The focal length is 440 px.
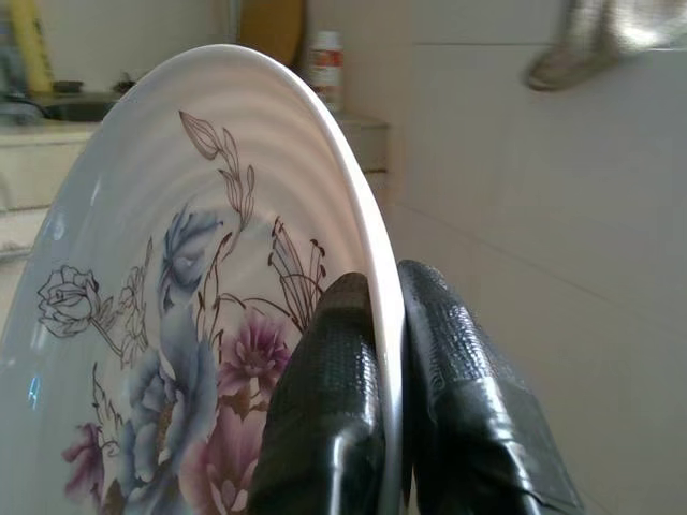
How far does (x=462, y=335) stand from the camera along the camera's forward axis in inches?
2.51

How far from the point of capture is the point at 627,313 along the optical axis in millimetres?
394

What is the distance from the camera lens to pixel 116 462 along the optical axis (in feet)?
0.514

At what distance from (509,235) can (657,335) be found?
16.8 cm

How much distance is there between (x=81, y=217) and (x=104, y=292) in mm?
34

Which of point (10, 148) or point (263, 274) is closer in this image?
point (263, 274)

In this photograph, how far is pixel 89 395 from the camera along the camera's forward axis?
0.178 metres

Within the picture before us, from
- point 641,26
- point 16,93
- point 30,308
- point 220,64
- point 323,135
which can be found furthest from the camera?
point 16,93

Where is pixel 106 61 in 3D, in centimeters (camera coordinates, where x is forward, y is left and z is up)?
(91.5, 50.4, 40.4)

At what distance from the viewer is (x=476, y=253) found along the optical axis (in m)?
0.532

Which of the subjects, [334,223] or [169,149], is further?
[169,149]

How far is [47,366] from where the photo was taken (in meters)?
0.188

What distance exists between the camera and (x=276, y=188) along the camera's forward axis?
0.132 meters

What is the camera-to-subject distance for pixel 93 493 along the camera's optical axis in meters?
0.159

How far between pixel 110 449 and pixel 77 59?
987 millimetres

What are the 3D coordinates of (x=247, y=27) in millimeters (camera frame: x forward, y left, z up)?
(941, 211, 489)

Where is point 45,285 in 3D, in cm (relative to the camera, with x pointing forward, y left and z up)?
(19.1, 13.3, -1.5)

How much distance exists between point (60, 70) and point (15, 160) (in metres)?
0.565

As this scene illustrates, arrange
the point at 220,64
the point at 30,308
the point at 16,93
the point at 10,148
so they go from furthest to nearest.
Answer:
the point at 16,93 → the point at 10,148 → the point at 30,308 → the point at 220,64

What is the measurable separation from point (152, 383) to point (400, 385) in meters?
0.120

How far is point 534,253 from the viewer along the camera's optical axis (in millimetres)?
464

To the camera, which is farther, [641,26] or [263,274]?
[641,26]

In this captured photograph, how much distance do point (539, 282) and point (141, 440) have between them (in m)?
0.421
